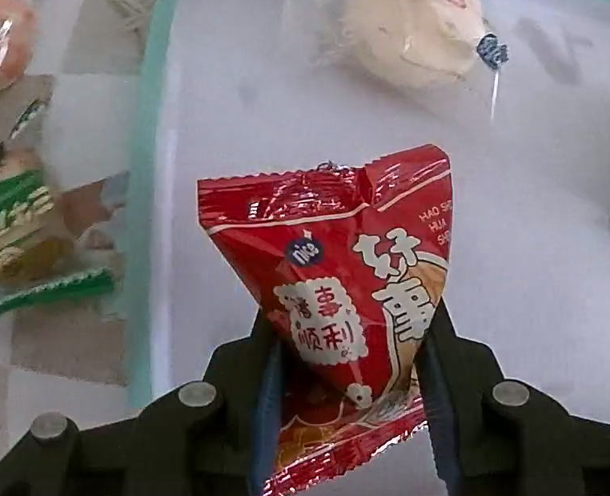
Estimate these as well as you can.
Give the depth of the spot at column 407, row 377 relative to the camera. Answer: 10.1 centimeters
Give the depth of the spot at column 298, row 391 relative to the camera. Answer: 10.7 centimeters
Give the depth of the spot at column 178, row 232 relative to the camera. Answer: 17.3 centimeters
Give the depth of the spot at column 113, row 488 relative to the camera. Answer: 7.4 centimeters
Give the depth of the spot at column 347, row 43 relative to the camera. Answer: 15.0 centimeters
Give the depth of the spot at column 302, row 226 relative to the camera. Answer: 10.0 centimeters
